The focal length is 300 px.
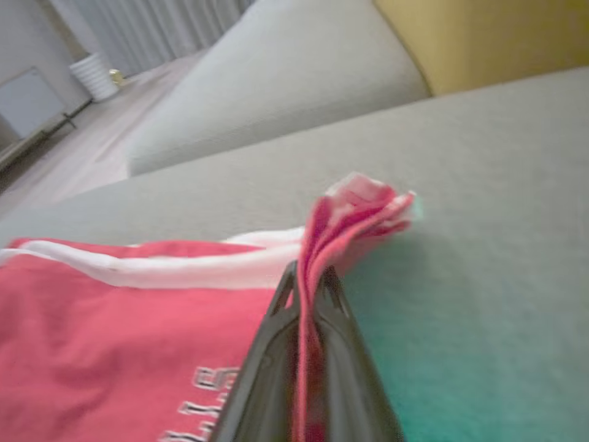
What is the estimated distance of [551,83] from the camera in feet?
0.826

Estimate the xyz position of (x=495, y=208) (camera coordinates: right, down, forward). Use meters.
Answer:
(0.109, -0.007, 0.159)

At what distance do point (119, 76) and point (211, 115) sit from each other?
11.886ft

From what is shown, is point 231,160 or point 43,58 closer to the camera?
point 231,160

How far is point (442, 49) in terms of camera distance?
418mm

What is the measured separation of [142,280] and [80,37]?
13.860ft

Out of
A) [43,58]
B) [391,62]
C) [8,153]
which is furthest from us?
[43,58]

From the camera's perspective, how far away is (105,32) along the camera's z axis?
136.91 inches

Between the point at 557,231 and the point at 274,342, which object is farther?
the point at 557,231

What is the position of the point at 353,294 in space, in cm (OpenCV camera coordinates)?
(2.9, 3.6, 14.6)

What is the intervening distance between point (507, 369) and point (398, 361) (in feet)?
0.131

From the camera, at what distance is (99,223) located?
0.992 ft

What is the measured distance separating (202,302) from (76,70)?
3764 mm

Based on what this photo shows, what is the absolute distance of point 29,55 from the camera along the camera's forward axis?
2.670 m

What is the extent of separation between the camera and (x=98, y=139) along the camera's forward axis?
82.94 inches

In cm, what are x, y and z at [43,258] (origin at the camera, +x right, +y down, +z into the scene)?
(-15.5, 2.3, 18.7)

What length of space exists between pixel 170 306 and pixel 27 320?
77 mm

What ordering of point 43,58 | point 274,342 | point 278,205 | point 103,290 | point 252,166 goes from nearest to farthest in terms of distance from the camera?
point 274,342 → point 103,290 → point 278,205 → point 252,166 → point 43,58

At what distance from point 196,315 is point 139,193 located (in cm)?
23.3

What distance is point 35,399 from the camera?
130 millimetres

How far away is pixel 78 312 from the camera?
0.163m

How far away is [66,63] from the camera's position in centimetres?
300.4

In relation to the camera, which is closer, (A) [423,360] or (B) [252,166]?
(A) [423,360]
